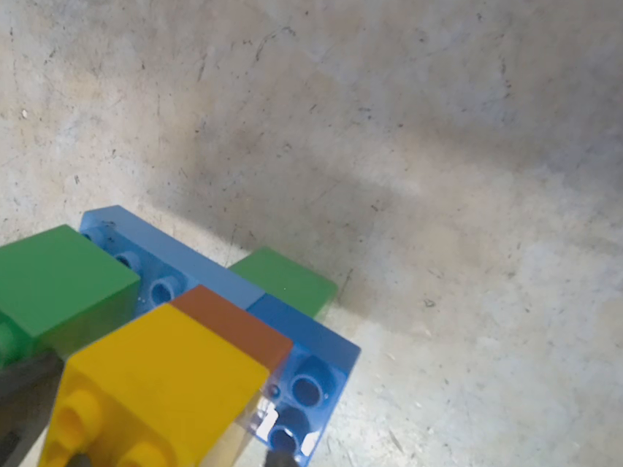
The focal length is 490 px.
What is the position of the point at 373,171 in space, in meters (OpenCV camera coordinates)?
(0.020, -0.021, 0.188)

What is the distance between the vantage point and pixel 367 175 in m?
0.189

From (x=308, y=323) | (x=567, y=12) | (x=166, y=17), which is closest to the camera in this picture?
(x=308, y=323)

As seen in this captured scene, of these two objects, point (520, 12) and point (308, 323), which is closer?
point (308, 323)

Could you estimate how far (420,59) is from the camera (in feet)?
0.584

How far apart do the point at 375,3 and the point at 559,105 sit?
6.4 centimetres

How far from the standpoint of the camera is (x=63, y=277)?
11.5 cm

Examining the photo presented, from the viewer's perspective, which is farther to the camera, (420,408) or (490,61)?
(420,408)

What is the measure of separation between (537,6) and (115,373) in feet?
0.522

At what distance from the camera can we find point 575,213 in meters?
0.177

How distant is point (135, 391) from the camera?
85 mm

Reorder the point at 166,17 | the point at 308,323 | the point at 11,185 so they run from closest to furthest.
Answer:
the point at 308,323, the point at 166,17, the point at 11,185

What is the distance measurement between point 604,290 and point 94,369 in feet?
0.511

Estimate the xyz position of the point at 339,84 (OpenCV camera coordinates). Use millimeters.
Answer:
(9, -51, 185)

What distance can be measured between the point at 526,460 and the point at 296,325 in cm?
10.2

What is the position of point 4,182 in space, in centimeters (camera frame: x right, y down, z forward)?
(-16.7, -2.4, 23.6)

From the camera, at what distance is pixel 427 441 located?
0.657 ft

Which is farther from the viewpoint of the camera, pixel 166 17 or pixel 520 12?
pixel 166 17

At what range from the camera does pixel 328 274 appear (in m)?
0.199

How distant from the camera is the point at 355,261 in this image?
19.5cm

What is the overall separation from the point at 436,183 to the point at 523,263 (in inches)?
1.36

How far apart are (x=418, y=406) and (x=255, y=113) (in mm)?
117

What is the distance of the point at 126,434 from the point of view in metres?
0.081
